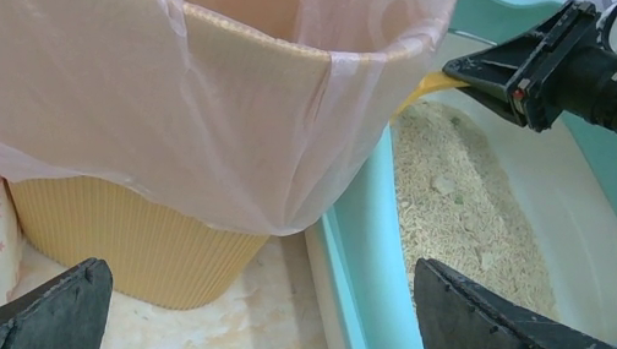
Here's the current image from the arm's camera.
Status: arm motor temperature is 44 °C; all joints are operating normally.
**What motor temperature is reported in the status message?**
The reported arm motor temperature is 44 °C.

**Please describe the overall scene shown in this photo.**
A ribbed, tan container with a translucent pinkish plastic liner stands on a light-coloured floor beside a teal and white tray holding pale granular material. A black gripper at the upper right holds a yellow object, most of which is hidden behind the lined container. The dark jaws of another gripper appear at the lower edge of the view.

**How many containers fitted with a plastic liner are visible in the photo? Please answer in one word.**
One

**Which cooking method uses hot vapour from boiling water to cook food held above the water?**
Steaming

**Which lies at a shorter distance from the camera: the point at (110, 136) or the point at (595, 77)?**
The point at (110, 136)

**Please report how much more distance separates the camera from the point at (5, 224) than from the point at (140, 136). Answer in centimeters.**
14.0 centimeters

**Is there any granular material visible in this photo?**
Yes, there is.

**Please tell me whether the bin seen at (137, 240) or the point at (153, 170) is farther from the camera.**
The bin seen at (137, 240)

